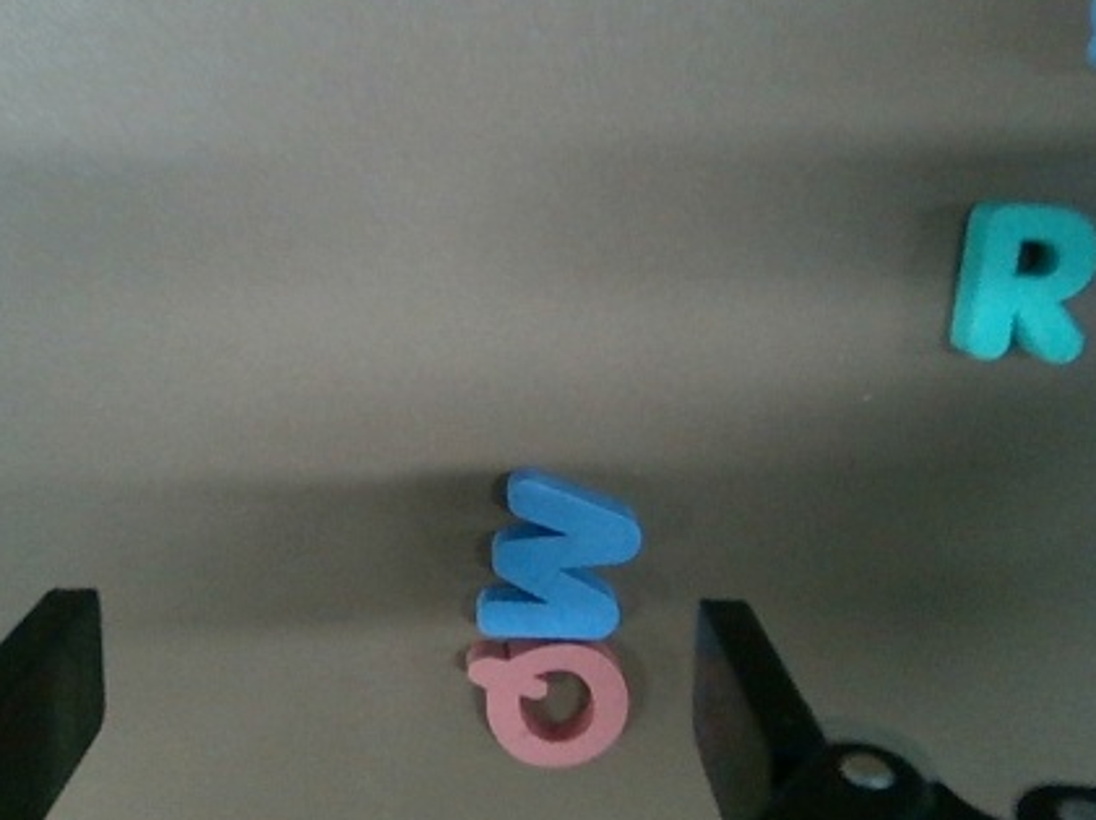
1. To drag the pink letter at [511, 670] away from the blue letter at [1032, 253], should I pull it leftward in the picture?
yes
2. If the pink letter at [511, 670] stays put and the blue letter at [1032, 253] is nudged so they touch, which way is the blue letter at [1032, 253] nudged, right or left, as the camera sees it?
left
